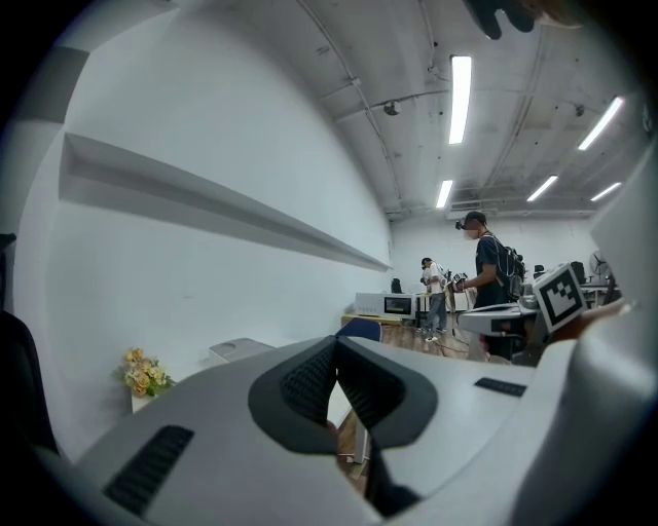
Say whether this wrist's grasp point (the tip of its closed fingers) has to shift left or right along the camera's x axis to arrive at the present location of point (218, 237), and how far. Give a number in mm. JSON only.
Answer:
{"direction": "left", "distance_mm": 515}

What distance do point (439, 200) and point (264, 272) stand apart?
3.77m

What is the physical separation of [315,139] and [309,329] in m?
1.57

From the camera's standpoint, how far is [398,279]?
14.446ft

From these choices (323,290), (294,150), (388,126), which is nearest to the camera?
(294,150)

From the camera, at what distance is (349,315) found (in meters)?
1.65

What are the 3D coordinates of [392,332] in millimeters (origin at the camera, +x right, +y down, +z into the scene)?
(1237, 1378, 2816)

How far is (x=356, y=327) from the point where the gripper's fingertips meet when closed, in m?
1.12

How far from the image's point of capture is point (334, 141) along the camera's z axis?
1459mm

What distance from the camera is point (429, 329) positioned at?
8.685 feet

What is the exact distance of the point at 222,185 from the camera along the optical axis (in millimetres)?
488

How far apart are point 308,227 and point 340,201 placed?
2.018 ft

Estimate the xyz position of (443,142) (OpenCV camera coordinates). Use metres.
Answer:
(1.897, -2.027, 1.847)

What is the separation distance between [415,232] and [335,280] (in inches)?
154.67

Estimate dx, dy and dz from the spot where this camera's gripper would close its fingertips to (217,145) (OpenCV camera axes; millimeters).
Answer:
(-454, -523, 336)

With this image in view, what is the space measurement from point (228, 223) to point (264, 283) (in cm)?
37.2

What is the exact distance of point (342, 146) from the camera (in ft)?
5.46

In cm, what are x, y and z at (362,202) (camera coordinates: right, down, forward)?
(46.6, -86.9, 211.9)

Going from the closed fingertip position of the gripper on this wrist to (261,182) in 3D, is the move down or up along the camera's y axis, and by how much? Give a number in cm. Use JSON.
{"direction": "up", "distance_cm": 43.8}

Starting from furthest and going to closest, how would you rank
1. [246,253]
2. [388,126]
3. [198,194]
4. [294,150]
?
1. [388,126]
2. [294,150]
3. [246,253]
4. [198,194]

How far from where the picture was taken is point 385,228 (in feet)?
12.29

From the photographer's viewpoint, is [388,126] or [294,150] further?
[388,126]

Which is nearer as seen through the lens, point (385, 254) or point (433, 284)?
point (433, 284)

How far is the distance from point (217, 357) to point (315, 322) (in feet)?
2.80

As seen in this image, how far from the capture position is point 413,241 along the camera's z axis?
434.3 centimetres

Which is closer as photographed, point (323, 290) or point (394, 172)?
point (323, 290)

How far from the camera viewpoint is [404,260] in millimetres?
4420
